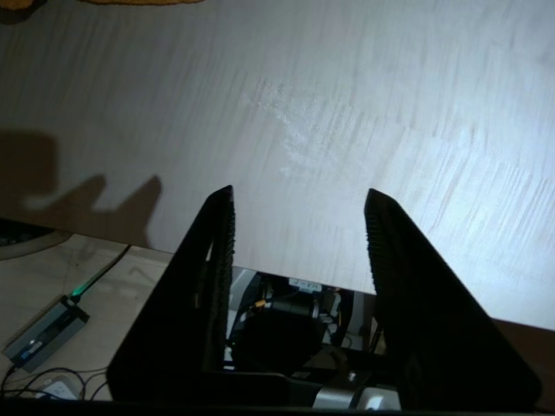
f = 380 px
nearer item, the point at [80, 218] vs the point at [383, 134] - The point at [80, 218].
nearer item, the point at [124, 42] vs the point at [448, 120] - The point at [124, 42].
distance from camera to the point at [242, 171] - 39.6 cm.
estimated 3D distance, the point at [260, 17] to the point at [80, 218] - 26.9 cm.
